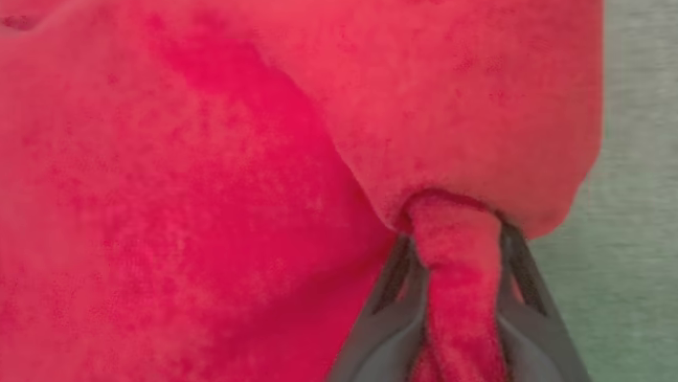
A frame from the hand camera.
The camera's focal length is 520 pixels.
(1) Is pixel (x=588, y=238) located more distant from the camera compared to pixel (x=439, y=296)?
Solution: yes
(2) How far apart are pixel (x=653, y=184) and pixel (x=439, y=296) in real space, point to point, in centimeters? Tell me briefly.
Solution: As the crow flies, pixel (x=653, y=184) to pixel (x=439, y=296) is 8.2 centimetres.
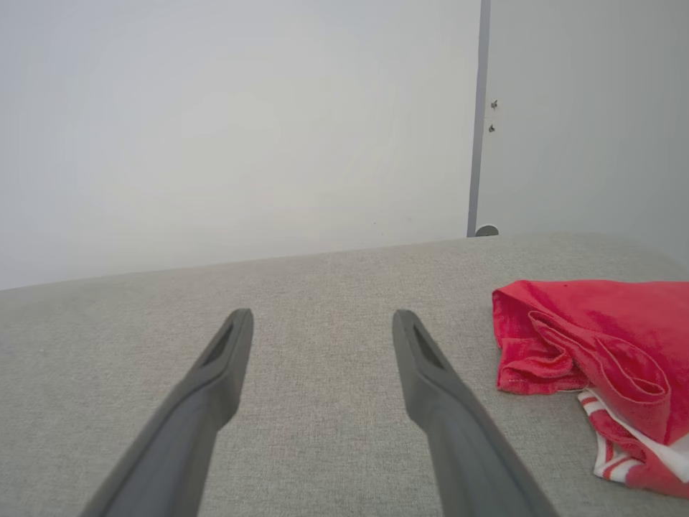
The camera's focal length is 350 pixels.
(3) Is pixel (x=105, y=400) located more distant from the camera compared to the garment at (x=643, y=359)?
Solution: yes
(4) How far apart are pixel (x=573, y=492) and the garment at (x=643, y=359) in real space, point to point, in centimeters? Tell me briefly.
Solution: As the crow flies, pixel (x=573, y=492) to the garment at (x=643, y=359) is 8.8 centimetres.
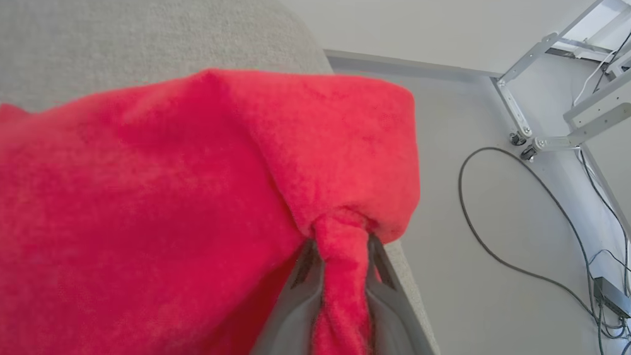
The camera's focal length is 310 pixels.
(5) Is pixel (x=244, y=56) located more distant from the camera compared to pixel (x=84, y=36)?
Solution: yes
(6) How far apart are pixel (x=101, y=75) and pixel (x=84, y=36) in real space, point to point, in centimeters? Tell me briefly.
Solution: As the crow flies, pixel (x=101, y=75) to pixel (x=84, y=36) is 3.6 centimetres.
